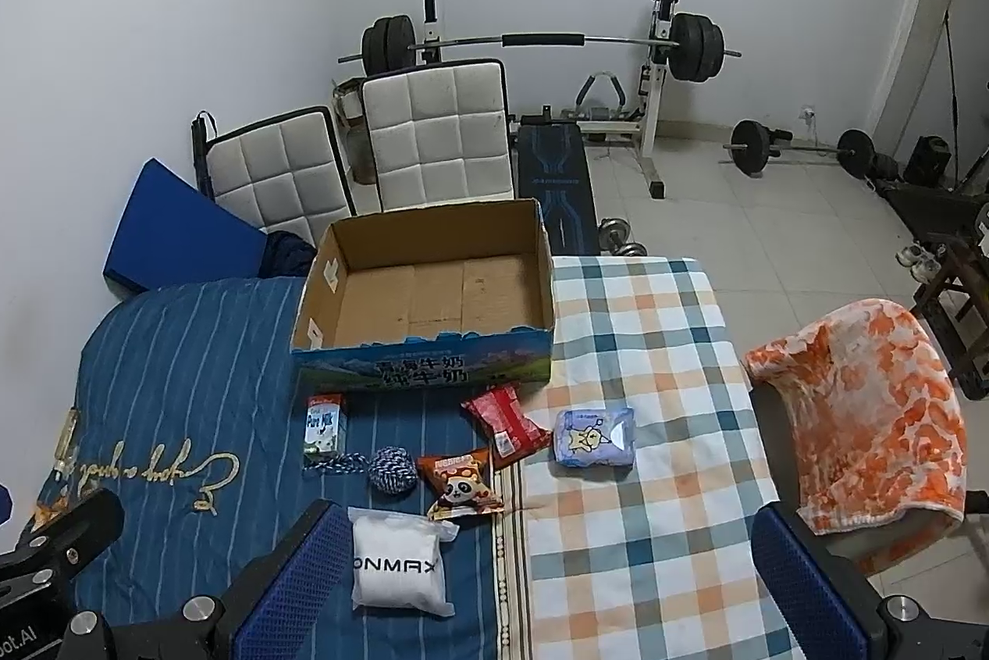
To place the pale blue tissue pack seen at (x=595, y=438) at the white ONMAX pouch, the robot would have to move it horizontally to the left in the image.
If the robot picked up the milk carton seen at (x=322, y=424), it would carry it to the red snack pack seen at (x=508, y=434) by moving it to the right in the frame.
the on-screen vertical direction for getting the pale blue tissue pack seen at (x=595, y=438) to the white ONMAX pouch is down
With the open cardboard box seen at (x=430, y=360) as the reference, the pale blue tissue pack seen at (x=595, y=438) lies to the right in the picture.
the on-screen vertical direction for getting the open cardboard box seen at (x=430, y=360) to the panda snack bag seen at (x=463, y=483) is down
